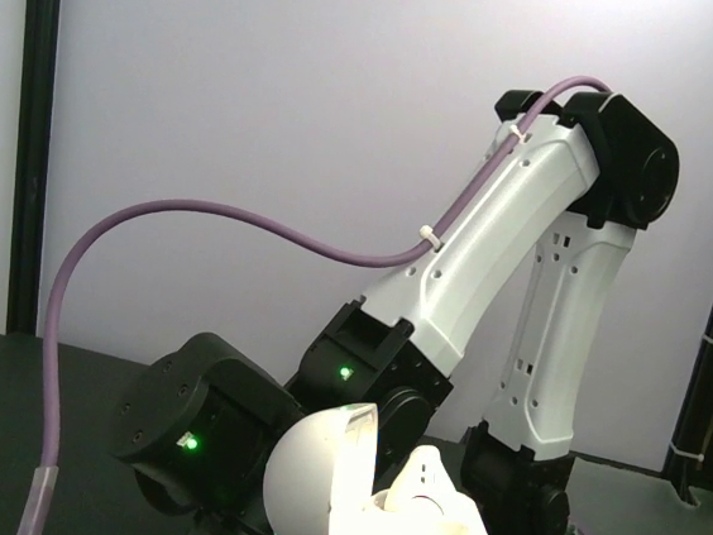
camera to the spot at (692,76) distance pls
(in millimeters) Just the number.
661
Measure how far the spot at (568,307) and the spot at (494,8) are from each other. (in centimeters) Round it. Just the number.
48
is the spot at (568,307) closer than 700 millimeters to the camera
yes
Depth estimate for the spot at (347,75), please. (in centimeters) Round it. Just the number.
77
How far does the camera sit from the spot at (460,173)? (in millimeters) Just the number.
747
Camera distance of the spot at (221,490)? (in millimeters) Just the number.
268
